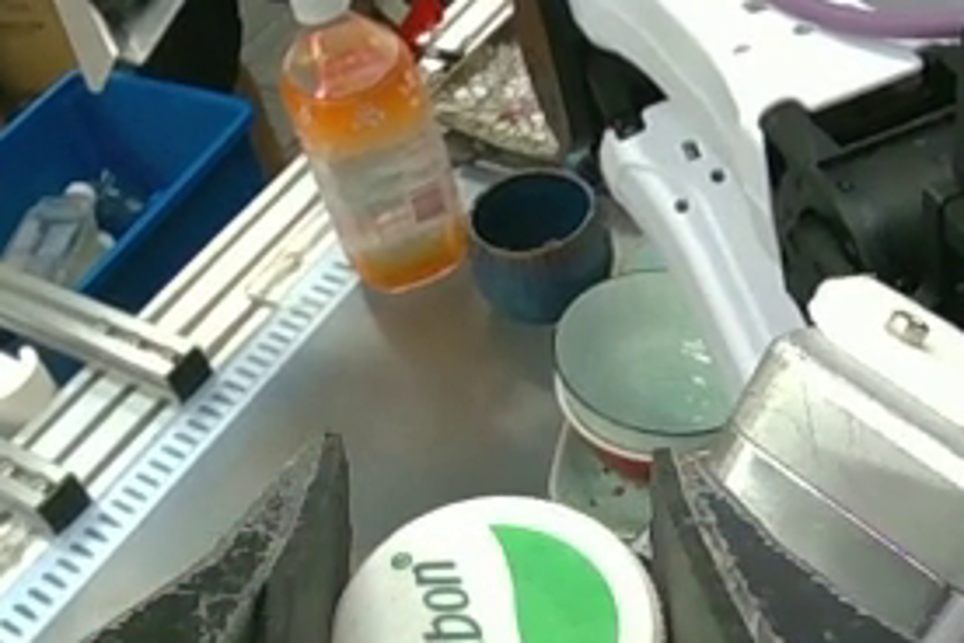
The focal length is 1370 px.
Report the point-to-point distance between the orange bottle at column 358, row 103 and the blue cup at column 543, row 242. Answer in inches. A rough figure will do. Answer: roughly 6 in
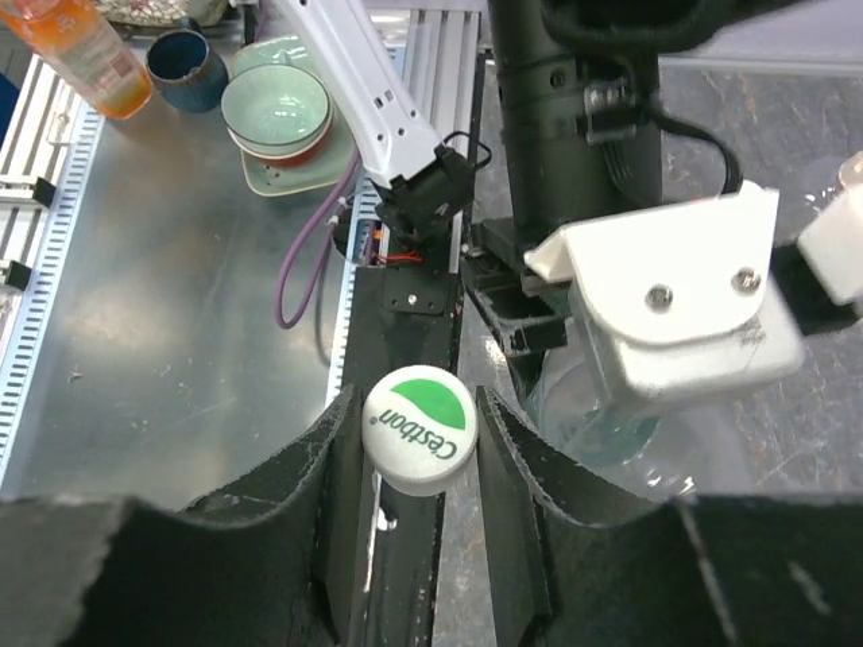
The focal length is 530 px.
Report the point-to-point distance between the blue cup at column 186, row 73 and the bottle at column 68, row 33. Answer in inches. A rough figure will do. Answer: roughly 5 in
